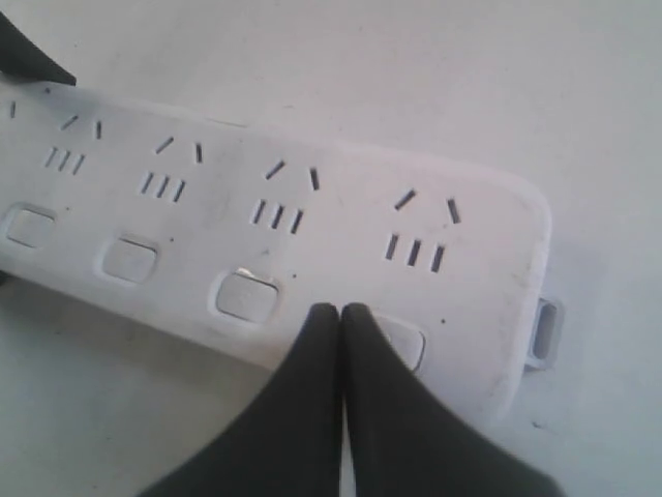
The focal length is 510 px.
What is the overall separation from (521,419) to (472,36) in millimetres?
140

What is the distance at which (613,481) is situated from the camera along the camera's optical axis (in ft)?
0.438

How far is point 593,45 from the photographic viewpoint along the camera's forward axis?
0.188m

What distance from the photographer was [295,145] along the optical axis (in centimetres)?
15.4

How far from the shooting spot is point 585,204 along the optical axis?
16.4 cm

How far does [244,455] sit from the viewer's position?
0.220ft

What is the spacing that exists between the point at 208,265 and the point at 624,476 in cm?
12.4

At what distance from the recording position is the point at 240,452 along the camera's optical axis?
0.068 meters

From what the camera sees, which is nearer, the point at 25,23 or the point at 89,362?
the point at 89,362

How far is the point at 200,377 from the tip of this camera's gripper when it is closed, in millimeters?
68

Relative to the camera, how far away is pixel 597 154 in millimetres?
171

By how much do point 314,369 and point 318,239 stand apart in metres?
0.051

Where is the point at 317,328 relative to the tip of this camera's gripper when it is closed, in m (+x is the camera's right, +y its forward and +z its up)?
(-0.002, -0.006, 0.009)

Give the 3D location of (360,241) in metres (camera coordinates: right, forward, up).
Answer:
(0.008, 0.138, -0.005)

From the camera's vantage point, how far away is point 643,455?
0.135m

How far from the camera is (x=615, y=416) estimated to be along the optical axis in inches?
5.50

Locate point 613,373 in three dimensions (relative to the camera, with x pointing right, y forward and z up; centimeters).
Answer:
(7.9, 14.4, -4.1)

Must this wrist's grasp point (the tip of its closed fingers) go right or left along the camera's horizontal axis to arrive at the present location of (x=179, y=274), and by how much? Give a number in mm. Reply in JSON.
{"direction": "left", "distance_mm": 42}

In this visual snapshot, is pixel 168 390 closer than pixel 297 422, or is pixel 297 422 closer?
pixel 297 422

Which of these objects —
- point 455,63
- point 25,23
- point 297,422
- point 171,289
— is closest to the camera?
point 297,422

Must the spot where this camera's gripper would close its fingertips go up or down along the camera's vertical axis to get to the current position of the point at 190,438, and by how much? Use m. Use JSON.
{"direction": "down", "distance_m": 0.035}

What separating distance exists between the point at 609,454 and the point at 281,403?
103 millimetres

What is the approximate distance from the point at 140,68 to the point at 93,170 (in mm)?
92

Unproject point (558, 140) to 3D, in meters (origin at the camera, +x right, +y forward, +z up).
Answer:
(0.078, 0.176, 0.029)

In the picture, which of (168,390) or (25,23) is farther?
(25,23)

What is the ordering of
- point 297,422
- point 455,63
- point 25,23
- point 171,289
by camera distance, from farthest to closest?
point 25,23, point 455,63, point 171,289, point 297,422

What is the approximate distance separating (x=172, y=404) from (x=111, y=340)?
0.121 feet
